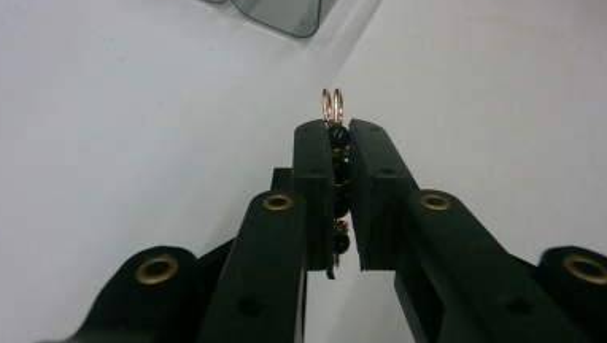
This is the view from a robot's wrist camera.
> So how far away from us is the surface at column 304, row 218 in this picture?
A) 26.9 centimeters B) 14.0 centimeters C) 7.2 centimeters
C
> So how far away from us is the surface at column 324, row 7 in this picture?
A) 20.4 centimeters B) 9.5 centimeters
A
> So how far away from us is the surface at column 555, row 84 in this picture?
A) 20.7 centimeters B) 43.4 centimeters C) 91.2 centimeters
A
> So how far away from us is the surface at column 261, row 108 in this picture?
A) 29.3 centimeters B) 13.0 centimeters C) 19.5 centimeters
C
